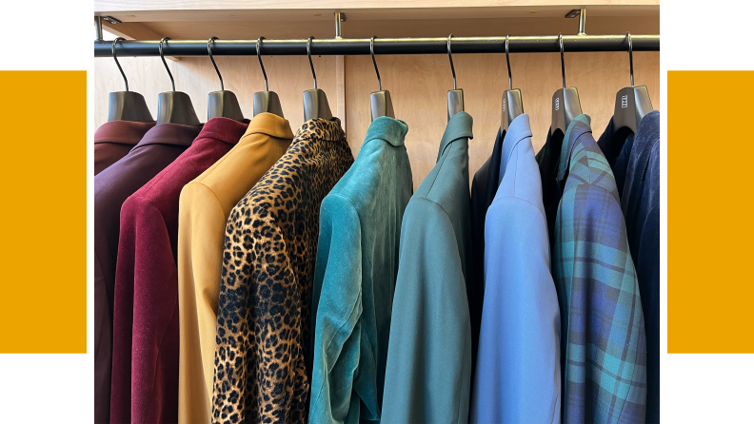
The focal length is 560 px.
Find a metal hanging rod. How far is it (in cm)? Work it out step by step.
Pixel: (380, 46)
Edges: (94, 49), (658, 42)
Size in the image = √((658 − 94)² + (49 − 42)²) = 564 px
Physical size ≈ 98.0 cm
Depth = focal length × physical size ÷ size in the image = 560 × 98.0 ÷ 564 = 97.3 cm
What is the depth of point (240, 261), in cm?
68.7
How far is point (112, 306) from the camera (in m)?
0.789
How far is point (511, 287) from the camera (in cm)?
69.3
